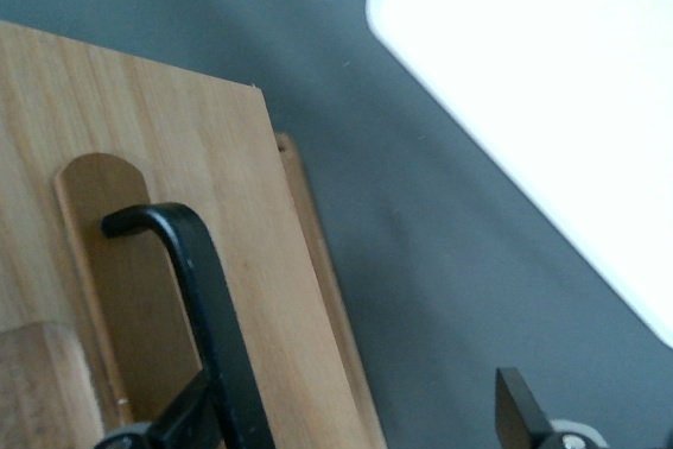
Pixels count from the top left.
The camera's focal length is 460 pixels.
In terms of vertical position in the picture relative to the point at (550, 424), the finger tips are further up.
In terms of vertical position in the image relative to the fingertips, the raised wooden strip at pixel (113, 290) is further up.
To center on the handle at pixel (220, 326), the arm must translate left.
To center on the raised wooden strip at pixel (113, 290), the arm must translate left.
